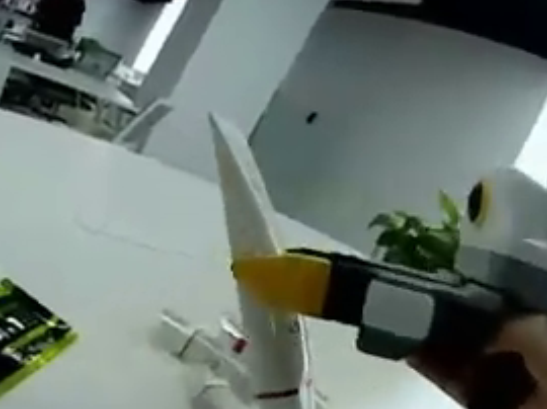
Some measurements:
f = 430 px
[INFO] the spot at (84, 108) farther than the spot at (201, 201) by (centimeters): 229
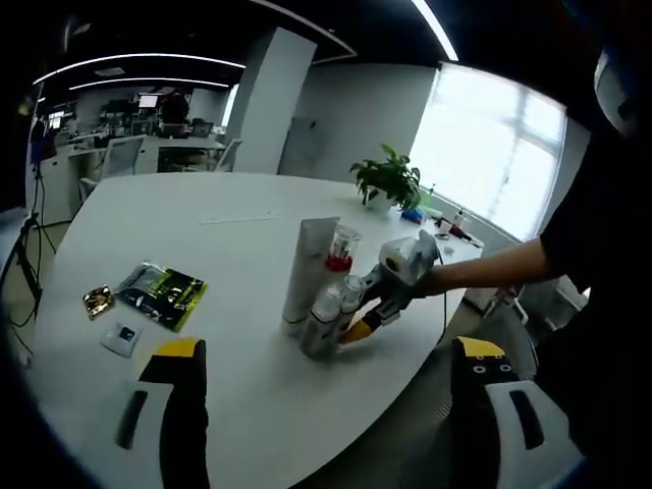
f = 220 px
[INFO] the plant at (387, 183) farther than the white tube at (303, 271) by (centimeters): 77
